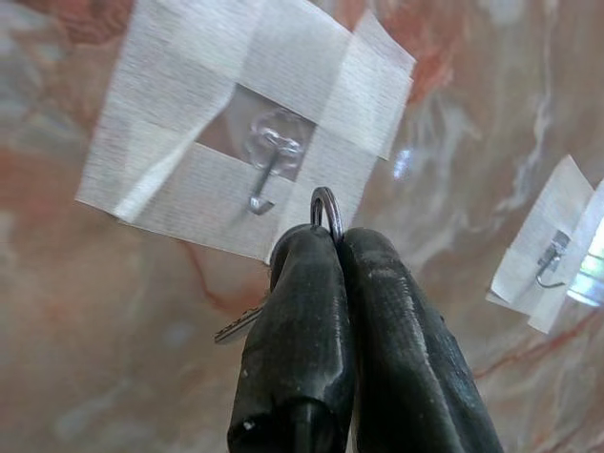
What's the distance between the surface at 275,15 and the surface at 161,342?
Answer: Approx. 0.121 metres.
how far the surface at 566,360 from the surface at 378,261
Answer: Approx. 0.286 metres.
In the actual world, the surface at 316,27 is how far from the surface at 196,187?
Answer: Approx. 0.068 metres.
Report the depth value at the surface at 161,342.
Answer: Approx. 0.143 metres.
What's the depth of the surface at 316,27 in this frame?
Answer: Approx. 0.129 metres.
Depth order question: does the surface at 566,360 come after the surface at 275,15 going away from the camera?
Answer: Yes.
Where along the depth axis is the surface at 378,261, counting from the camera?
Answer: Approx. 0.073 metres.
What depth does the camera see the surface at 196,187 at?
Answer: Approx. 0.129 metres.
